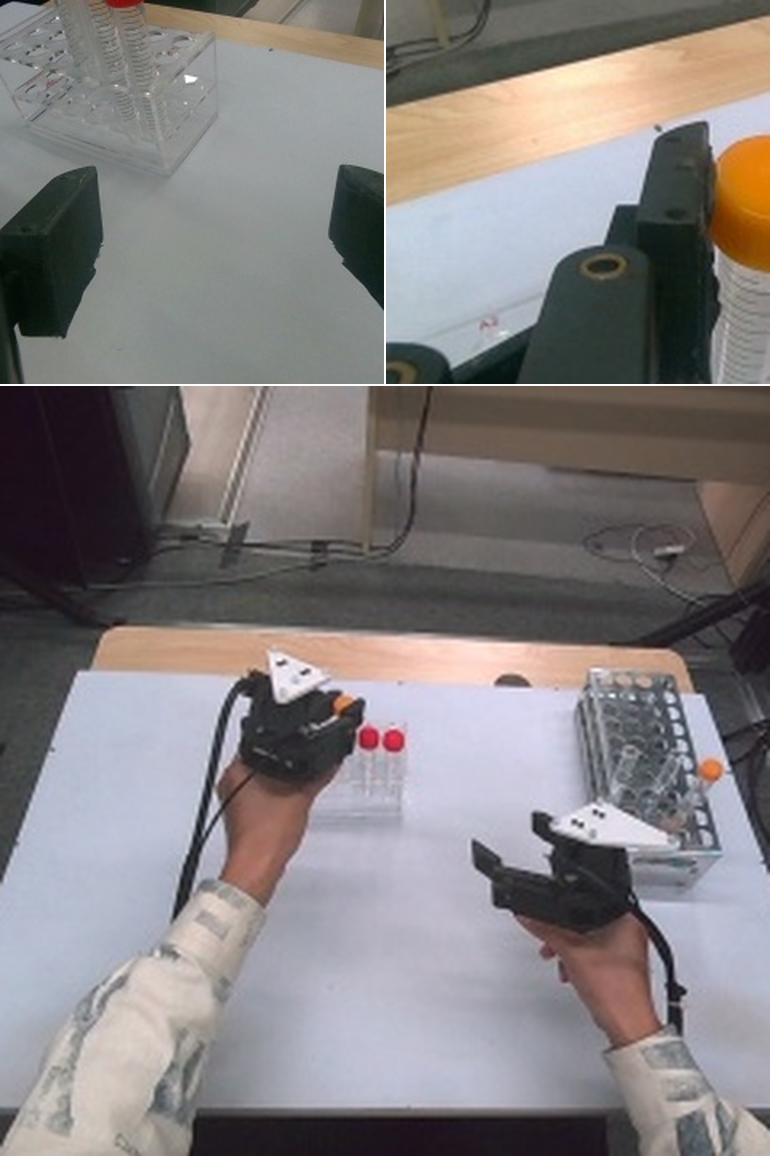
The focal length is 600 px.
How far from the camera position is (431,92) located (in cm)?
149.3

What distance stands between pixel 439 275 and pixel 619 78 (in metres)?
0.186

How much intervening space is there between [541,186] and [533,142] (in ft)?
0.198

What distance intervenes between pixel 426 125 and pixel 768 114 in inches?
8.14

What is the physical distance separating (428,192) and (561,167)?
0.076m

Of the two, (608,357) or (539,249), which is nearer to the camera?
(608,357)

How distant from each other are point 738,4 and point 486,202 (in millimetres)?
1565

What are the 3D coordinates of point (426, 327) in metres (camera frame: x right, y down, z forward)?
(-0.061, 0.056, 0.271)

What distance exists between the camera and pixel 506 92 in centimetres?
40.5

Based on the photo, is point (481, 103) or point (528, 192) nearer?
point (528, 192)

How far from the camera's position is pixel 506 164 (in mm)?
361

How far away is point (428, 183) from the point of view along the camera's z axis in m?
0.356

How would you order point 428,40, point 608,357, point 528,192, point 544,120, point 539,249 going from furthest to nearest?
point 428,40 → point 544,120 → point 528,192 → point 539,249 → point 608,357

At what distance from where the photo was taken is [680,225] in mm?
77

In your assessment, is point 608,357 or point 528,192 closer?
point 608,357

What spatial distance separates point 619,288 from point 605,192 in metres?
0.243

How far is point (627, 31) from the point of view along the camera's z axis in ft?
5.289

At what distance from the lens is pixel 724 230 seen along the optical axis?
0.098 meters

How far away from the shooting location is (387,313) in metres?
0.278

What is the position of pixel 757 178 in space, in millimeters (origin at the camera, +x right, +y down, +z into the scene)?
(30, -2, 98)

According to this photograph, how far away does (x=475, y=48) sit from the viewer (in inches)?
63.20

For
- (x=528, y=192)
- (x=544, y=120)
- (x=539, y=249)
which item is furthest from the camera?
(x=544, y=120)

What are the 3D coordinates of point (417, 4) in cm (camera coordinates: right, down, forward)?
(-42.9, -52.1, 176.3)
